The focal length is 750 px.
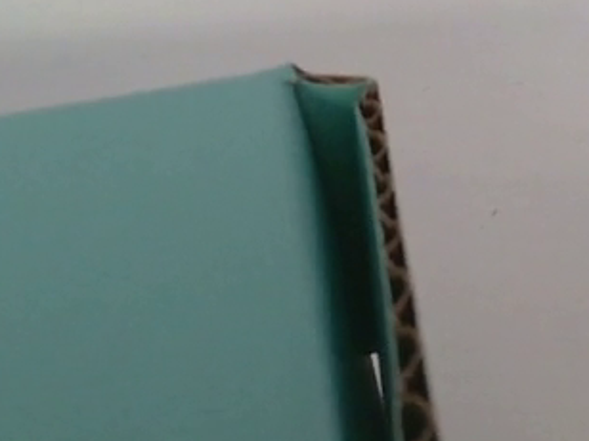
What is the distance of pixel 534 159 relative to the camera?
5.88 inches

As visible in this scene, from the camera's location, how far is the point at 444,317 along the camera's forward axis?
0.140m

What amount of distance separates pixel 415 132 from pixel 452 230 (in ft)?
0.075

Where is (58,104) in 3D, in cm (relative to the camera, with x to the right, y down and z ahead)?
(-4.9, -2.4, 16.8)

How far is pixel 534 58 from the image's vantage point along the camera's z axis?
0.518ft

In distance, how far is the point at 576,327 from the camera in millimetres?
135

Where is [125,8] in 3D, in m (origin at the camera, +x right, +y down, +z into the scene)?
(-0.037, -0.047, 0.178)

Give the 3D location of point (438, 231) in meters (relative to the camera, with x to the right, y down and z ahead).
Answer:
(0.029, 0.002, 0.147)

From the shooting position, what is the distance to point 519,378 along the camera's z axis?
133 mm

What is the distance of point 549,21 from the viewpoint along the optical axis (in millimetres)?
161

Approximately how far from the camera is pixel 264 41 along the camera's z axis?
0.169 m

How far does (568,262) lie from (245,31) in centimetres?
8.6

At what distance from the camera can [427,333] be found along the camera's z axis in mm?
139

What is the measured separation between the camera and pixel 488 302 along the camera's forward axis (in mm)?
140
